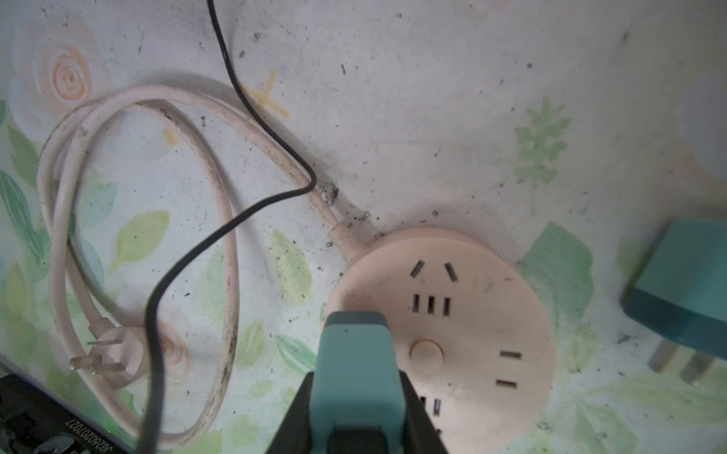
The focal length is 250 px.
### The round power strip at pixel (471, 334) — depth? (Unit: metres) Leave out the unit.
0.104

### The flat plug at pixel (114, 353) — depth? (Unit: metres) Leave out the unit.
0.163

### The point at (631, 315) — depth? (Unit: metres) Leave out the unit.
0.113

